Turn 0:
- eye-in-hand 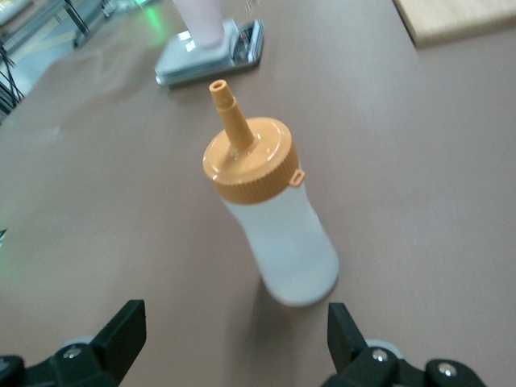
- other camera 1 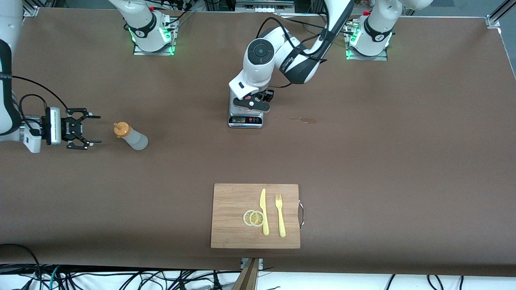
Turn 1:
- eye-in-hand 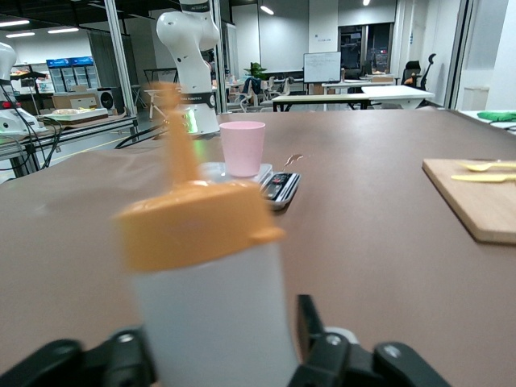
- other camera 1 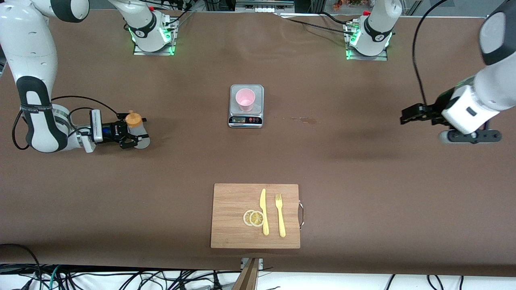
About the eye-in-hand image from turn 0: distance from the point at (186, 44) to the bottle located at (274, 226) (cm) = 53.9
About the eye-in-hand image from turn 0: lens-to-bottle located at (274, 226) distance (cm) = 18.9
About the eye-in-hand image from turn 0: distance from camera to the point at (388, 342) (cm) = 23.1
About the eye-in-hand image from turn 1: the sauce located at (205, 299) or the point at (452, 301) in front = sauce located at (205, 299)
